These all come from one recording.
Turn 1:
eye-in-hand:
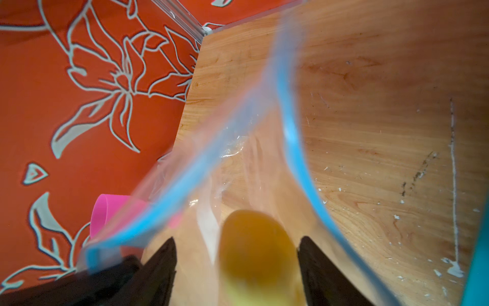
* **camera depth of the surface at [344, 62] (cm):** 27.9
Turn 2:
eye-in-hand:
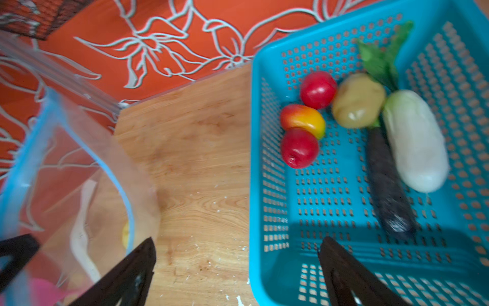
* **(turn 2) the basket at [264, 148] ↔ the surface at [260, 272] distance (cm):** 14.4
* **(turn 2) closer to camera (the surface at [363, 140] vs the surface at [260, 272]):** surface at [260, 272]
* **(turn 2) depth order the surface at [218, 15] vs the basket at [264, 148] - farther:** surface at [218, 15]
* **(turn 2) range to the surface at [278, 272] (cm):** 21.1
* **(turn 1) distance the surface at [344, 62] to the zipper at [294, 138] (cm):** 13.9
